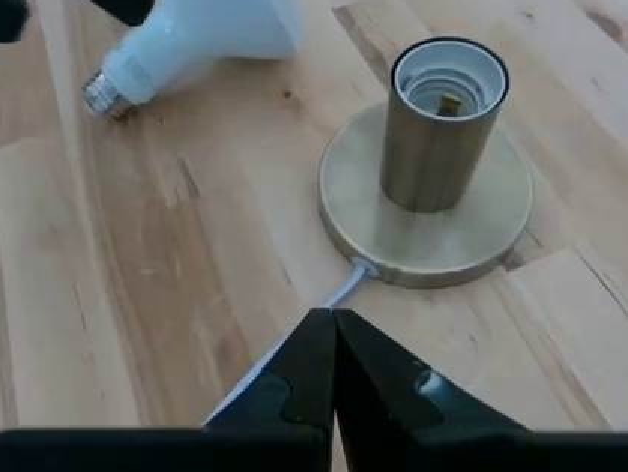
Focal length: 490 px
**Robot, how far forward along the approach axis is the brass socket at pixel x=451, y=74 from your fingertips? I need it in metres.**
about 0.095 meters

**If the gripper moves 0.07 meters in the direction it points, is it still short of the white lightbulb, or not? Answer yes or no.**
yes

**Sideways and up-down adjustment to point the claw at the white lightbulb? I need it in metres.**
left: 0.042 meters, then up: 0.076 meters

**Give the lateral move that would center the gripper on the brass socket at pixel x=451, y=74. I need it in metres.**
right: 0.051 meters

**Up or down in my own frame, to aim at the brass socket at pixel x=451, y=74?**
up

